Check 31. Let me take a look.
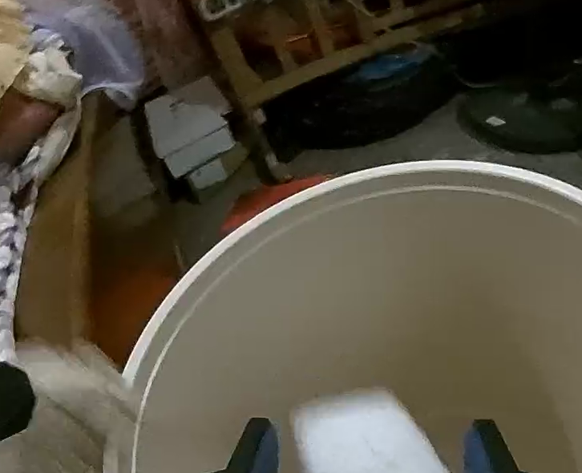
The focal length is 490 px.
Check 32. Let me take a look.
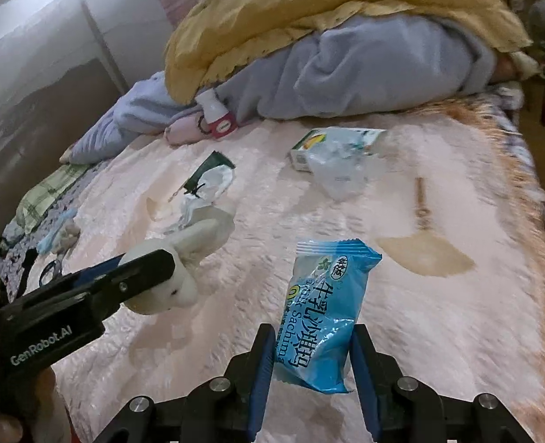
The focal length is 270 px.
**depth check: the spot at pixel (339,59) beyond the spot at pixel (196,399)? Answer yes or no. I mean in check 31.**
Yes.

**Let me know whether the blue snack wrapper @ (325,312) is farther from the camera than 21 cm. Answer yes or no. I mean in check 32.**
No.

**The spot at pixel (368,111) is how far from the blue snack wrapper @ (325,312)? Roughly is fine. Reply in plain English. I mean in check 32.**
Best guess: 30 cm.

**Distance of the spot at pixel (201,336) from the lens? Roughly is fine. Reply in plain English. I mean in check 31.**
Close to 26 cm.

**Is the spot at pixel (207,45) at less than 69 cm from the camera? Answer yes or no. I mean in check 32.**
Yes.

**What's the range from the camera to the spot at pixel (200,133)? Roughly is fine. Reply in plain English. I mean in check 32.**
Roughly 55 cm from the viewpoint.

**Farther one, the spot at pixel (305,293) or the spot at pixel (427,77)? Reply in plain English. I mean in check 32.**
The spot at pixel (427,77) is the more distant one.

